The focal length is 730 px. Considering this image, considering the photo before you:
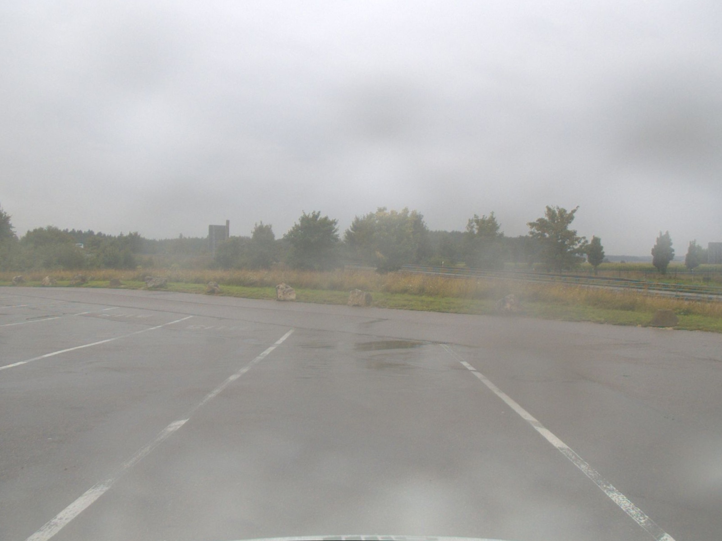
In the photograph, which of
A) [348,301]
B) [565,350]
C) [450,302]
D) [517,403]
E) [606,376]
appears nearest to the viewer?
[517,403]

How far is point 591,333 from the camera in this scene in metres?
17.4

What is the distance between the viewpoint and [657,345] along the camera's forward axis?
14998 mm

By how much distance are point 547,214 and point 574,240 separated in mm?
3741

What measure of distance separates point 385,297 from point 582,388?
18880 mm

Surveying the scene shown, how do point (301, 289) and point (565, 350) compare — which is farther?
point (301, 289)

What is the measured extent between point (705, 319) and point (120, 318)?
1643 centimetres

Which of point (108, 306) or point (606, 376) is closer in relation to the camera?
point (606, 376)

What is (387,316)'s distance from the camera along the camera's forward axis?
73.6 feet

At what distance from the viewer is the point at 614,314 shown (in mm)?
21433

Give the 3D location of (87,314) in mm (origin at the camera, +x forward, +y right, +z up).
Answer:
(22833, -8647, -1329)

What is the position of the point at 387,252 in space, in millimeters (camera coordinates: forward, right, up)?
(63810, 2299, 1468)

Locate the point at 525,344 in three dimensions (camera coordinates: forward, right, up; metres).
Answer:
(15.73, 3.51, -1.51)

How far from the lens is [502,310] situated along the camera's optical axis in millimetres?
23056

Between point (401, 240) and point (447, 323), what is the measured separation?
145ft

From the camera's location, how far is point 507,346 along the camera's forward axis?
15.3 m

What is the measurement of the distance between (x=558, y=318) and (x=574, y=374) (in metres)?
10.9

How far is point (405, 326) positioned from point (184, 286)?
2099 cm

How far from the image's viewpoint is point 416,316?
22.5 m

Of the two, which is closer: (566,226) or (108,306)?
(108,306)

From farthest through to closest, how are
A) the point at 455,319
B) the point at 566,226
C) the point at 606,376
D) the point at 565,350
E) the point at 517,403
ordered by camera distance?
the point at 566,226, the point at 455,319, the point at 565,350, the point at 606,376, the point at 517,403

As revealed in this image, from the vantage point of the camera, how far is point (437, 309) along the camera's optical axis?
2474cm

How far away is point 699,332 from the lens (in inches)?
697
